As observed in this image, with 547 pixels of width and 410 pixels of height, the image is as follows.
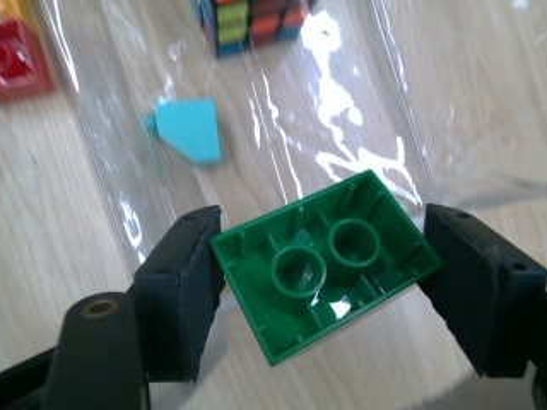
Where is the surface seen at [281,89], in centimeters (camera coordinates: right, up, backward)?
(0.5, 7.1, -22.9)

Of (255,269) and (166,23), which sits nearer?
(255,269)

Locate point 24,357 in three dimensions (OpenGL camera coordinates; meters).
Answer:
(-0.131, -0.081, -0.202)

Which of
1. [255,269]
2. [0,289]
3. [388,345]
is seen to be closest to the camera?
[255,269]

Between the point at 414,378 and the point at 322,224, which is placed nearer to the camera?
the point at 322,224

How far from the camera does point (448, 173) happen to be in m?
0.249

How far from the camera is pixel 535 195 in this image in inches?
10.30

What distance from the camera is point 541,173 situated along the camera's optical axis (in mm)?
263

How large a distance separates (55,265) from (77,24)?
133mm

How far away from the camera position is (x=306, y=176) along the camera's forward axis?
0.758 feet

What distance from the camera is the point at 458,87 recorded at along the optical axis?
252 mm

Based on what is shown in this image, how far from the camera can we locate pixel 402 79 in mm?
244

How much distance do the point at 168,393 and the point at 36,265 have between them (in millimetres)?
101

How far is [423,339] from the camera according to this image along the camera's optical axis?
243mm

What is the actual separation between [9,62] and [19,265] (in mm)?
103

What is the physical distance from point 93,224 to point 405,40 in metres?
0.227

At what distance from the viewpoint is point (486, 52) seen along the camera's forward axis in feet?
0.843
